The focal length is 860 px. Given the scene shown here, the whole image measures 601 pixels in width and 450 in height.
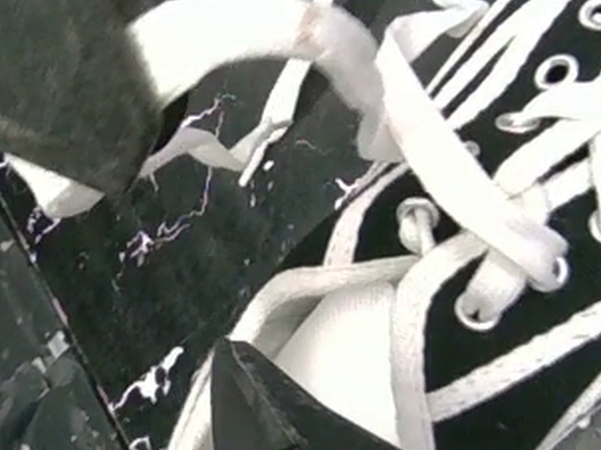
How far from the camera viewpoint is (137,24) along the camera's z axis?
0.10 meters

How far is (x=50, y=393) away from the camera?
349 millimetres

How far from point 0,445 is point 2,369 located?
0.109 ft

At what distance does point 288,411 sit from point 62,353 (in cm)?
26.0

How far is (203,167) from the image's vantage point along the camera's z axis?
12.15 inches

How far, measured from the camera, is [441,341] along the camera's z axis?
0.18 metres

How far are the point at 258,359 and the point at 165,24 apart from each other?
0.182 feet

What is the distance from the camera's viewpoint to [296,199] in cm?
28.8

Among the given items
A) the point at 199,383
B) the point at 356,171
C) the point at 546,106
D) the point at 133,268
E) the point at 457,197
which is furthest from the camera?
the point at 133,268

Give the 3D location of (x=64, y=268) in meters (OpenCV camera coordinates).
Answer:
(-0.097, 0.018, 0.345)

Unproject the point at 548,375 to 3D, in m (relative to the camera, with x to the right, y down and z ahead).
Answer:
(0.047, 0.030, 0.182)

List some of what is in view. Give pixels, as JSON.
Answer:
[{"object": "pinched lace", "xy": [221, 30]}]

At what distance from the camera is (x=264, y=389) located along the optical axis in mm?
114

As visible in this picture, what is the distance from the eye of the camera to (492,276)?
18.0cm

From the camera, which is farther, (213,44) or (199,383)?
(199,383)

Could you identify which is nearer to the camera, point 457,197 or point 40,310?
point 457,197

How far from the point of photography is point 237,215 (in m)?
0.30
